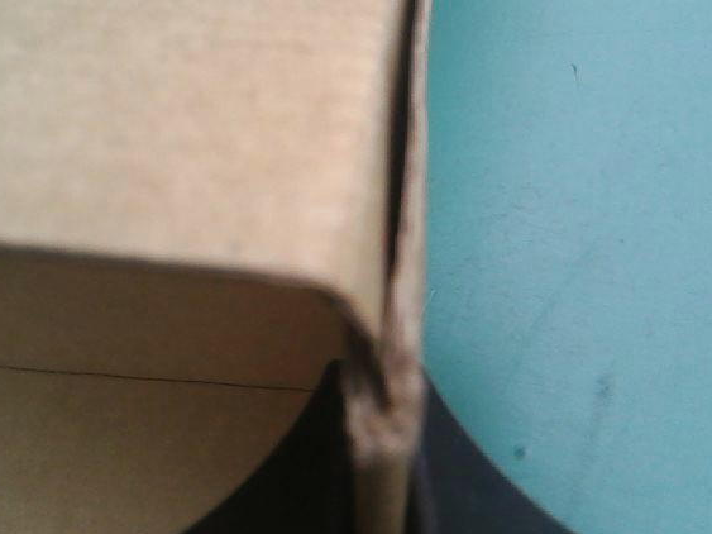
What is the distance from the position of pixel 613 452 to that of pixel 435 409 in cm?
14.4

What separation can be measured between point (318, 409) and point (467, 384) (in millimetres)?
145

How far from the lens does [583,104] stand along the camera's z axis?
0.862ft

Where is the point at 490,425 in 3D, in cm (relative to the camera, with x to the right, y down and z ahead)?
(4.8, 5.7, 22.6)

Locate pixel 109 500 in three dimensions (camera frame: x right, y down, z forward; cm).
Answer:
(-7.9, 7.5, 20.8)

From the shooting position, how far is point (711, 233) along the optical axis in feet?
0.761

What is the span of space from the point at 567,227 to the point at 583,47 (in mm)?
87

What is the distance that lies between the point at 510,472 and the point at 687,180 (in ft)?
0.430

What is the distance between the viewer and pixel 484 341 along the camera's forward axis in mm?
237

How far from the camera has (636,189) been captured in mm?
244

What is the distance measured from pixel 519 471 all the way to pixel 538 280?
70 mm

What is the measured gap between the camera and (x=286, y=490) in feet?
0.254

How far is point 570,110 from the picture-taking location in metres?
0.263

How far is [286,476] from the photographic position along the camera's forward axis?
81mm

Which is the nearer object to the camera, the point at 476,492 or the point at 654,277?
the point at 476,492

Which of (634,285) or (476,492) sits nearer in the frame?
(476,492)

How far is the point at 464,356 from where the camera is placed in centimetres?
23.6

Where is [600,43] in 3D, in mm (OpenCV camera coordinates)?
(107, -98, 271)

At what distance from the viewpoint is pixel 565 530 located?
68mm

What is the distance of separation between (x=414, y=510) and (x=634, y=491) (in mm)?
163
